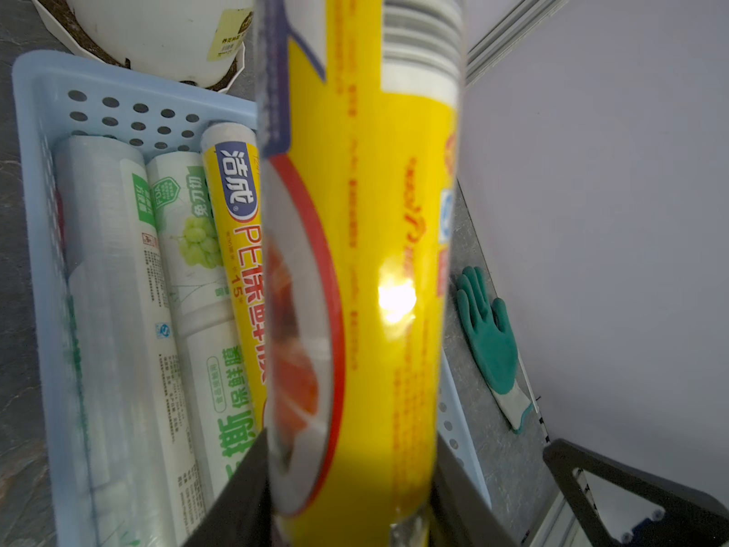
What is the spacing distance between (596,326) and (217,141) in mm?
613

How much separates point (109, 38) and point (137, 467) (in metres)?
0.28

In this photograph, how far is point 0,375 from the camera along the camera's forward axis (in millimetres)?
152

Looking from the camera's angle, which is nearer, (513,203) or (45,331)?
(45,331)

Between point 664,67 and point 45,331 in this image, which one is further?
point 664,67

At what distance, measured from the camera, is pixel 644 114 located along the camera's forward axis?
1.596ft

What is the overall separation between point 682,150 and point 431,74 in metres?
0.61

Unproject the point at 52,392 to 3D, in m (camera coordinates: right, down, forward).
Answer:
(-0.123, 0.044, 0.111)

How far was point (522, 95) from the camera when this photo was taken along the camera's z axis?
578 mm

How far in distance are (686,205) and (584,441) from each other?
38.7 centimetres

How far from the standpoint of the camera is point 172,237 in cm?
19.2

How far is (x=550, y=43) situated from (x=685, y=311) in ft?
1.47

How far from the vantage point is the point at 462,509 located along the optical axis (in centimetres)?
6.0

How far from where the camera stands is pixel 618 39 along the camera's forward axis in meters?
0.50

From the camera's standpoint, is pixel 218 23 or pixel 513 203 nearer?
pixel 218 23

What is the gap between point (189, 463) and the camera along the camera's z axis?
0.544 ft

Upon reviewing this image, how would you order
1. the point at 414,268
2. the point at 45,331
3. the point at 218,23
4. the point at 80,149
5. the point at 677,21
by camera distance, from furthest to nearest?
the point at 677,21 → the point at 218,23 → the point at 80,149 → the point at 45,331 → the point at 414,268

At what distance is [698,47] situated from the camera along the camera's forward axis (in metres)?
0.45

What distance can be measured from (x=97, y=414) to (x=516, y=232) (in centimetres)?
63.6

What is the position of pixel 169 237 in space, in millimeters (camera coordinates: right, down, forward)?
(-129, -22, 191)

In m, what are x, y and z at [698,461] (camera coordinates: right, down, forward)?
(0.482, 0.255, 0.489)

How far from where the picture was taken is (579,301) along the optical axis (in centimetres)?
55.2

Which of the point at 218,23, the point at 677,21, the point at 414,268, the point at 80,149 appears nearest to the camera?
the point at 414,268
